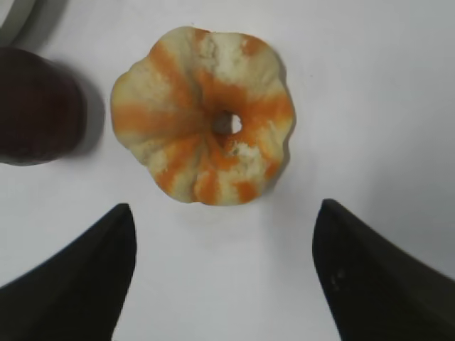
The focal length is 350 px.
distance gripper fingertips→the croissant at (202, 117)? It's 3 inches.
